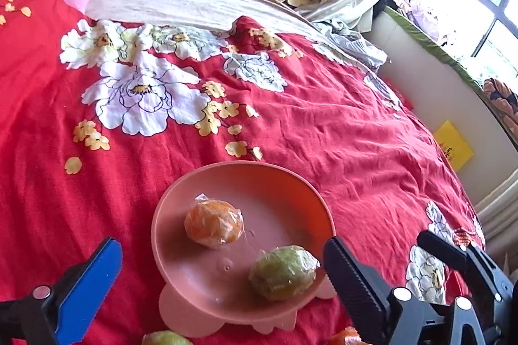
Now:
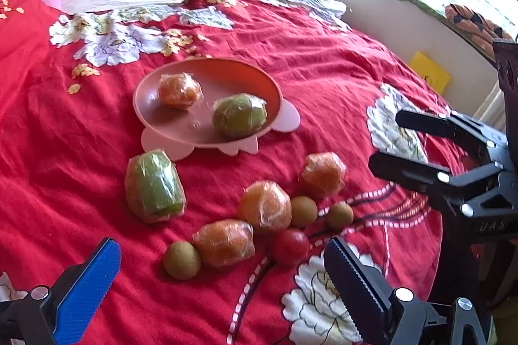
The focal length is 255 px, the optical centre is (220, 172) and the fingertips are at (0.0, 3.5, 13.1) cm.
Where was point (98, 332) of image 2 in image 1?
out of view
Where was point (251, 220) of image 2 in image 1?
out of view
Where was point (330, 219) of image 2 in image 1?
out of view
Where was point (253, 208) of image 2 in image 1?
out of view
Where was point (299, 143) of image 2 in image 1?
[337, 305]
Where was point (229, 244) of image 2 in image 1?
out of view
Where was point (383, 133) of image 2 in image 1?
[417, 281]
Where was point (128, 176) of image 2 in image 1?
out of view
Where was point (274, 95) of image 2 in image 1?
[328, 238]
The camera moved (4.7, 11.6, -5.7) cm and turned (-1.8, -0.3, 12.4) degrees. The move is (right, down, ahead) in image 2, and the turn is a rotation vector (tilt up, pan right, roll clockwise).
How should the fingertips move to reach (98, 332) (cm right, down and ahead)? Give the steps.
Same point in image 1: out of view, so can't triangulate
Depth ≈ 12.1 cm
Right of the camera ≈ -7.5 cm
Down from the camera ≈ 9.9 cm
Offset = (right, down, depth) − fingertips = (-7.5, 9.9, 12.1) − (0.0, 3.5, 13.1) = (-7.5, 6.4, -1.0) cm
Between the fingers? no
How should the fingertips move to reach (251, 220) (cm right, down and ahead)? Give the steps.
Same point in image 1: out of view, so can't triangulate
Depth ≈ 17.3 cm
Right of the camera = (x − centre x) × depth / focal length = (251 − 220) × 17.3 / 255 = 2.1 cm
Down from the camera = (y − centre y) × depth / focal length = (220 − 172) × 17.3 / 255 = 3.3 cm
Offset = (right, down, depth) − fingertips = (2.1, 3.3, 17.3) − (0.0, 3.5, 13.1) = (2.1, -0.2, 4.2) cm
Between the fingers? no
